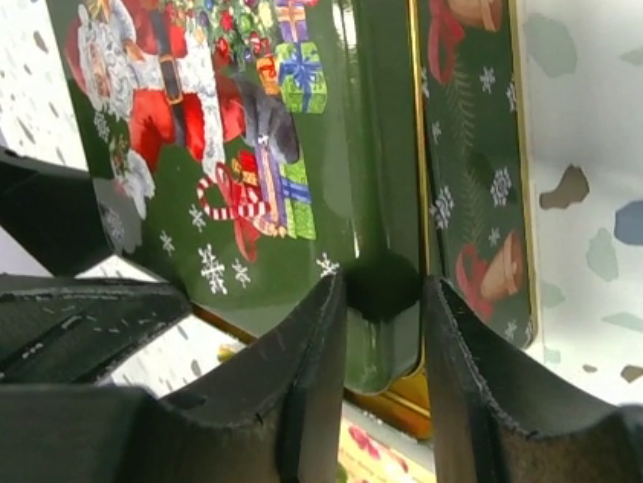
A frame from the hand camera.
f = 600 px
**Question:** please estimate depth for the spot at pixel (155, 204)
**Answer:** 21.9 centimeters

**Question:** What depth does the camera see the spot at pixel (220, 61) at?
**Answer:** 15.6 centimeters

**Question:** Is it the spot at pixel (474, 118) or the spot at pixel (158, 28) that's closer to the camera?
**Answer:** the spot at pixel (474, 118)

**Question:** depth from camera for the spot at pixel (634, 3)
**Answer:** 13.1 centimeters

**Question:** How far is the spot at pixel (494, 366) from where the picture was taken?
**Answer:** 8.7 centimeters

